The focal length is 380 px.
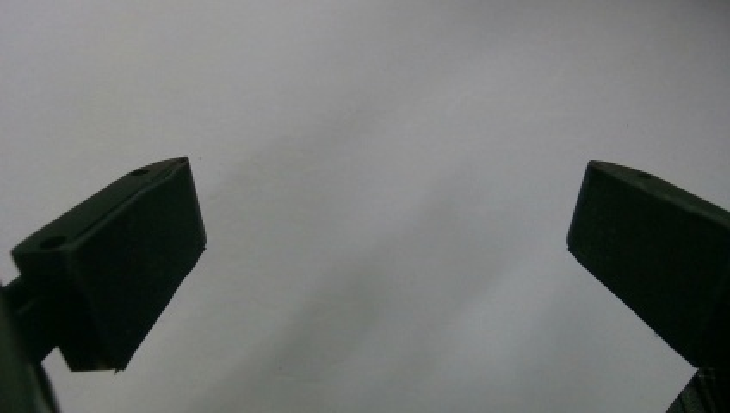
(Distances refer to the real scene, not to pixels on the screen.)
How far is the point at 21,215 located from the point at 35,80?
87 millimetres

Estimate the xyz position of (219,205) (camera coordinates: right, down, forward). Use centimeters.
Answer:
(-6.7, -0.1, 17.2)

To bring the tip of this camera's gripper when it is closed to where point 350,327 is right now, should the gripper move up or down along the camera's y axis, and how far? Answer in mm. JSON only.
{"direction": "down", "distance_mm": 53}

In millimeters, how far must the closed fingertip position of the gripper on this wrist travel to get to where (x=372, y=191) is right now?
66

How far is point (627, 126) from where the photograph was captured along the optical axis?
18.7 cm

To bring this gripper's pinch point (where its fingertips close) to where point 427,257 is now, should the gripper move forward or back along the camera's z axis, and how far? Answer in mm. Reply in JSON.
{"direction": "forward", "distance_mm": 52}

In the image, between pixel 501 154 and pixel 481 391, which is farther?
pixel 501 154

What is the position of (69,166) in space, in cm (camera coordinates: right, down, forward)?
(-14.6, -2.0, 18.3)

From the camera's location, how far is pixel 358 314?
0.15 metres

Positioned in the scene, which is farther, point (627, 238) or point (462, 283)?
point (462, 283)

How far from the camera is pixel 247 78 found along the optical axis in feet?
0.67

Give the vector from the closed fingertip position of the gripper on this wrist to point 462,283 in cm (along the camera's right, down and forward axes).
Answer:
(3.6, 3.6, 4.7)

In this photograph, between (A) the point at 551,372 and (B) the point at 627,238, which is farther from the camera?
(A) the point at 551,372

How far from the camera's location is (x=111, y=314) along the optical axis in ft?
0.21

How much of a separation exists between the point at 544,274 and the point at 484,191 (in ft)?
0.14

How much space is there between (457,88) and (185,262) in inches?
6.47

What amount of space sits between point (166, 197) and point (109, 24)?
0.22 metres

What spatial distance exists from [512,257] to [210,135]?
0.510 ft

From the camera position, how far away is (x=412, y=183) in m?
0.17

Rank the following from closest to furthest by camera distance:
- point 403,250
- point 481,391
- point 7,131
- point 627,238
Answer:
point 627,238, point 481,391, point 403,250, point 7,131

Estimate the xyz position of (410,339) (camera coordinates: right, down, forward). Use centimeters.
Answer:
(1.8, 5.2, 14.6)

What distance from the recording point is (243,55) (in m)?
0.21

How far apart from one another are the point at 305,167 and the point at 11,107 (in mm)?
166

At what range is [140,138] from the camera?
0.19 m

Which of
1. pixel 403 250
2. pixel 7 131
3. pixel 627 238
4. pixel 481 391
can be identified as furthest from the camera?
pixel 7 131

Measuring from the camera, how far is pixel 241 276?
0.16 metres

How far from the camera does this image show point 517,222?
0.17 m
